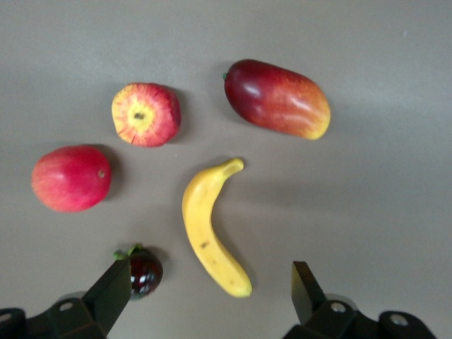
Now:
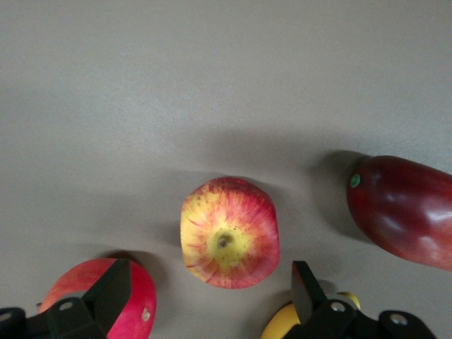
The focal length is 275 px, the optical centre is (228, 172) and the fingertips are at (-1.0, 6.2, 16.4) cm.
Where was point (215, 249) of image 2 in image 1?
[133, 120]
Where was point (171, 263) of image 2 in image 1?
[119, 149]
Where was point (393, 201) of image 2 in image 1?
[245, 87]
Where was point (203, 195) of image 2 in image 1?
[123, 88]
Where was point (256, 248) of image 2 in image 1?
[157, 118]
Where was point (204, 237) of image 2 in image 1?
[125, 112]
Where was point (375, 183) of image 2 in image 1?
[235, 77]
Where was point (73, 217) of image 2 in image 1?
[46, 121]
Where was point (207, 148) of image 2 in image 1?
[135, 65]
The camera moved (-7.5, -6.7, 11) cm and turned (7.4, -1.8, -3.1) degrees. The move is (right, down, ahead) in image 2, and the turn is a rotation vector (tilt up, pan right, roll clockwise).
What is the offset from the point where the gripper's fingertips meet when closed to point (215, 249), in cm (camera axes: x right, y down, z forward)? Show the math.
Match in image 1: (133, 120)
Lens distortion: small
Corrected for the turn = (133, 120) rotated by (-7.4, 1.8, 3.1) degrees = (146, 152)
Shift in y = 152 - 249 = -97 px
Pixels from centre = 152 - 172 = -20 px
Depth = (focal length × move down - pixels from centre × move ahead) / shift = (275 × (-6.7) - (-20) × 11) / (-97) = (-1842.5 - (-220)) / (-97) = -1622.5 / (-97) = 16.7 cm
Right of the camera = (x - centre x) × depth / focal length = (215 - 228) × 16.7 / 275 = -0.8 cm
Down from the camera = (y - centre y) × depth / focal length = (249 - 172) × 16.7 / 275 = 4.7 cm
Offset = (right, down, depth) - fingertips = (-0.8, 4.7, 16.7) - (-1.0, 6.2, 16.4) = (0.2, -1.5, 0.3) cm
Is that point where the fingertips would close? maybe
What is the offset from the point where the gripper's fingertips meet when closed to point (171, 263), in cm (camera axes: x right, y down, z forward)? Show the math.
Match in image 1: (119, 149)
Lens distortion: small
Corrected for the turn = (119, 149) rotated by (-7.4, 1.8, 3.1) degrees = (130, 179)
Shift in y = 179 - 263 = -84 px
Pixels from centre = 179 - 172 = 7 px
Depth = (focal length × move down - pixels from centre × move ahead) / shift = (275 × (-6.7) - 7 × 11) / (-84) = (-1842.5 - 77) / (-84) = -1919.5 / (-84) = 22.9 cm
Right of the camera = (x - centre x) × depth / focal length = (171 - 228) × 22.9 / 275 = -4.7 cm
Down from the camera = (y - centre y) × depth / focal length = (263 - 172) × 22.9 / 275 = 7.6 cm
Offset = (right, down, depth) - fingertips = (-4.7, 7.6, 22.9) - (-1.0, 6.2, 16.4) = (-3.7, 1.4, 6.5) cm
Is that point where the fingertips would close? no
